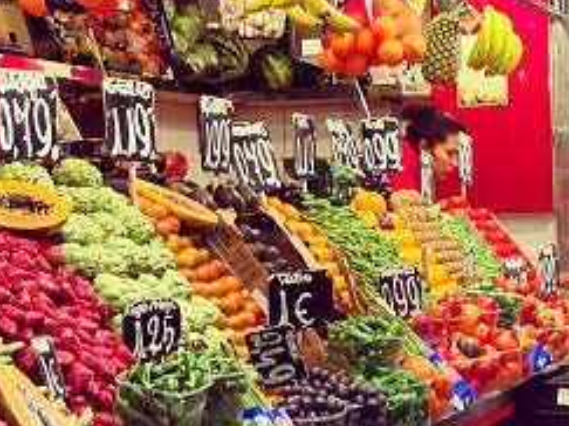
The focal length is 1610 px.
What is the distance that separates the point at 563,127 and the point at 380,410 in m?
5.79

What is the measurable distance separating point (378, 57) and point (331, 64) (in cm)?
21

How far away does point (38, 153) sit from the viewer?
4.13m

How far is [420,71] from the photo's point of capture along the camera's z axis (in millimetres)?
7880

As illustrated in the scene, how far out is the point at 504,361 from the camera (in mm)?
4930

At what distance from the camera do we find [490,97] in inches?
369

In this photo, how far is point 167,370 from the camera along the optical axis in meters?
3.13

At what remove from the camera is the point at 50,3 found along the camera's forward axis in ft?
16.4

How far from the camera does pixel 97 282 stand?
387 centimetres

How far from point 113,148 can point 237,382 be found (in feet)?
4.12

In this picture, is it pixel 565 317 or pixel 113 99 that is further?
pixel 565 317

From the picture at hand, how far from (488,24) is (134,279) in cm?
410

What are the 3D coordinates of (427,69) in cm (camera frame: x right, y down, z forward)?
(63, -64, 728)

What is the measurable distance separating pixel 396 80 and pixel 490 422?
336 centimetres

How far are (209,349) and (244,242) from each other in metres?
1.30

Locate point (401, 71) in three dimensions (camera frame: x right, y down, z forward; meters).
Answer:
(0.56, -0.68, 7.86)

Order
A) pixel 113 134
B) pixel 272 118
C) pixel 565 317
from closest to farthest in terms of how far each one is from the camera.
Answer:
1. pixel 113 134
2. pixel 565 317
3. pixel 272 118

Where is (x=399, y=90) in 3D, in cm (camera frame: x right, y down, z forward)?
(57, -61, 815)

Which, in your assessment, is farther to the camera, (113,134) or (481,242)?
(481,242)

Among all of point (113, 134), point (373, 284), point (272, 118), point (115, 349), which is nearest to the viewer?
point (115, 349)

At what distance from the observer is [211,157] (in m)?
4.77

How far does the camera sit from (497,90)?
30.8 feet

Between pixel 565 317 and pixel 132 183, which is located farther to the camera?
pixel 565 317
